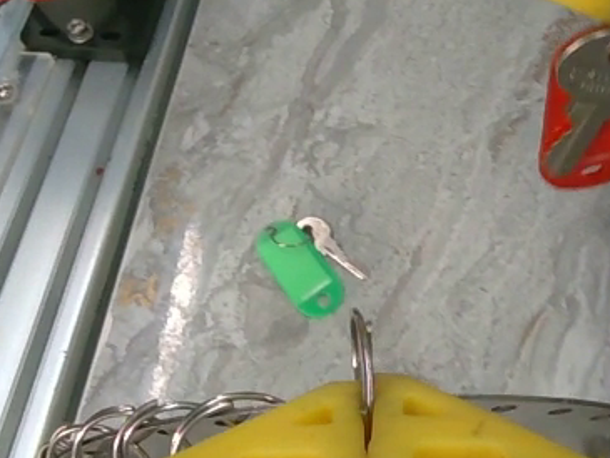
Q: Under 55 cm from the camera, point (84, 321)?
a. Yes
b. No
A: a.
Q: what is the distance from camera to point (228, 79) minus the distance to point (485, 259)
a. 5.8 cm
b. 8.9 cm
c. 13.8 cm
A: a.
Q: the camera and point (391, 9) more than 20 cm apart?
a. Yes
b. No
A: a.
Q: Let me know the depth of point (545, 7).
a. 60.0 cm
b. 11.5 cm
c. 34.6 cm
d. 19.9 cm
A: c.
Q: Give me the direct distance from point (84, 321) to point (545, 7).
a. 28.6 cm
b. 15.6 cm
A: a.
